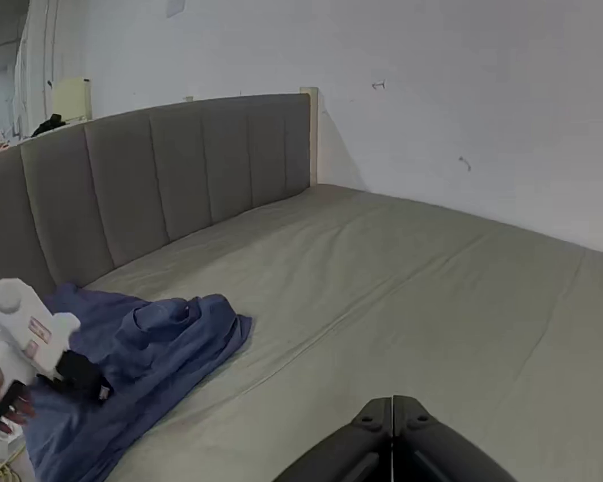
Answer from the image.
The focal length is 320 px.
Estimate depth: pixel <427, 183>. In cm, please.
101.5 centimetres.

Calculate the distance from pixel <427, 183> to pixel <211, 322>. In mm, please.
837 millimetres.

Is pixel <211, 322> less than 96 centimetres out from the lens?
Yes.

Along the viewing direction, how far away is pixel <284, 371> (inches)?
16.7 inches.

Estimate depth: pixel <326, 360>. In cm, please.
43.7 centimetres.

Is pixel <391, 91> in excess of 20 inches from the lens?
Yes.

